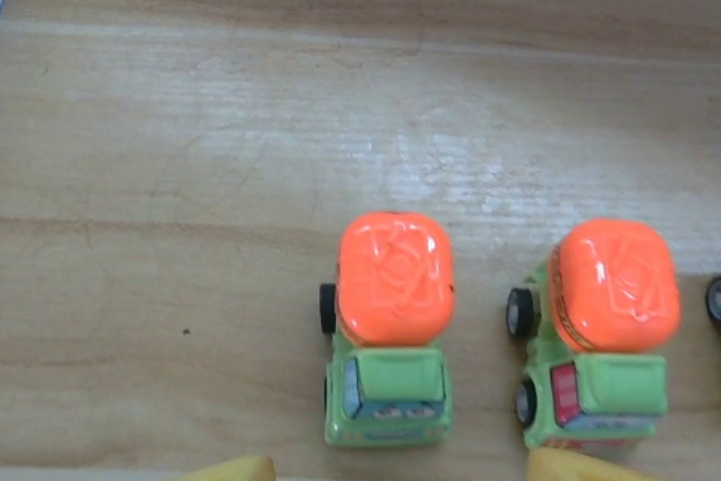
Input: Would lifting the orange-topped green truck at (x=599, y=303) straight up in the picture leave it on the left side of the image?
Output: no
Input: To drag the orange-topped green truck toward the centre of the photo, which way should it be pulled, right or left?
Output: left
